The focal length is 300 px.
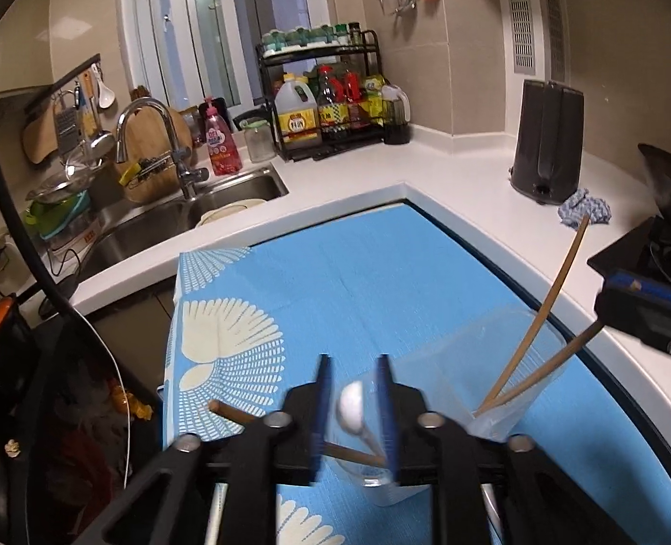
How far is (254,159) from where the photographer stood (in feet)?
3.16

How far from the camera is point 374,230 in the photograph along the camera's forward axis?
0.54 metres

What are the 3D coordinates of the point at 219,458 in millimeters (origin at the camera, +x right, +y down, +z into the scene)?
(-32, 50, 64)

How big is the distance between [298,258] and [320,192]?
0.619 feet

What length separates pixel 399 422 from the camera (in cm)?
7.5

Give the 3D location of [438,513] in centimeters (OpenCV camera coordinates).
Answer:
(2.0, 4.9, 4.3)

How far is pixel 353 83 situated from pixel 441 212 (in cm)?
62.6

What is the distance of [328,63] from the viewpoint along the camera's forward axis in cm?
82.7

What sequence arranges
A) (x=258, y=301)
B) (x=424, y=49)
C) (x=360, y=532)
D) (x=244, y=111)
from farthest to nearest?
(x=244, y=111) > (x=424, y=49) > (x=258, y=301) > (x=360, y=532)

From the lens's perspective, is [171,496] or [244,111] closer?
[171,496]

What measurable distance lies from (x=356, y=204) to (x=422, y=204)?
0.13 meters

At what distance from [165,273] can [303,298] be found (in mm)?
312

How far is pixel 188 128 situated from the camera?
83.2cm

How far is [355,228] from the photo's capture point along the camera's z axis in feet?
1.82

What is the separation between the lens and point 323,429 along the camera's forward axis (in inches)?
3.00

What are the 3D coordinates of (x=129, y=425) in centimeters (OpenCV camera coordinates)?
(-54.7, 38.4, 55.9)

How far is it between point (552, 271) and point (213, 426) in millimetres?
465

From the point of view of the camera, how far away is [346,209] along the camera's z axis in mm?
592

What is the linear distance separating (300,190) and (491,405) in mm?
610

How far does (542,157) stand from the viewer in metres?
0.40

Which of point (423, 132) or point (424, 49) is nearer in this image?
point (424, 49)

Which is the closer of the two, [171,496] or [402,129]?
[171,496]

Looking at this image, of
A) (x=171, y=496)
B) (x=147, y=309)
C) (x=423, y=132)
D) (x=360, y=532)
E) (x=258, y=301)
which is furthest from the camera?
(x=423, y=132)
